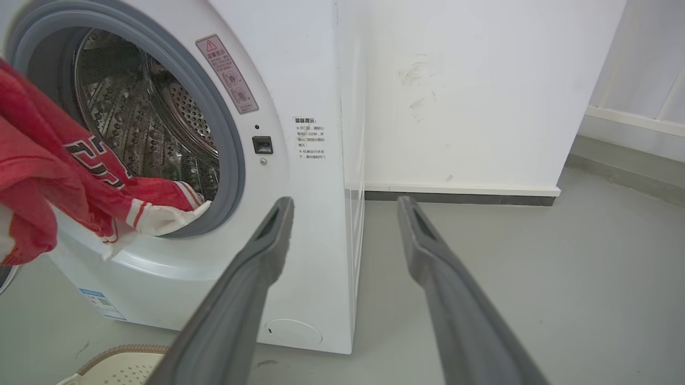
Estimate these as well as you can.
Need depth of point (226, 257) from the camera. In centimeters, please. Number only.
44.5

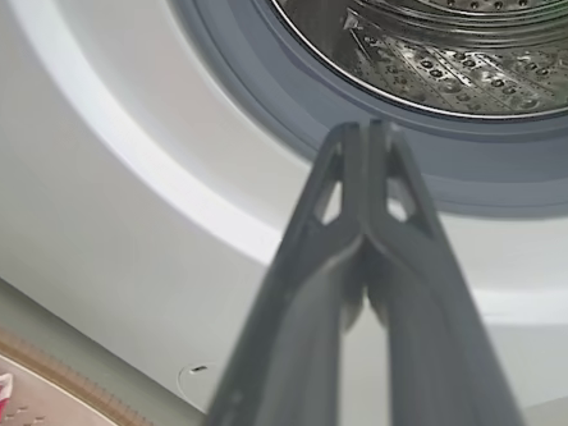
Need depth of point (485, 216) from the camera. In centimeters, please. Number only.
38.6

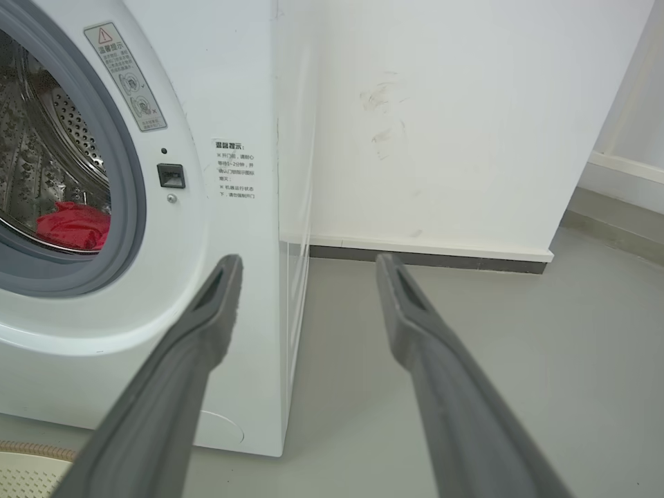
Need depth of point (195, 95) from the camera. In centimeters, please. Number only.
24.0

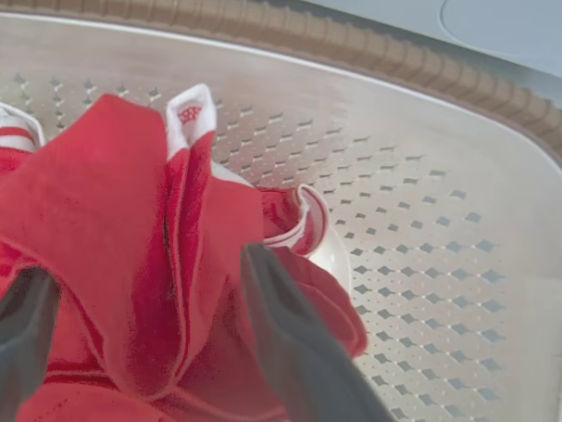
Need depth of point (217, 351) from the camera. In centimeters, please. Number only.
13.8

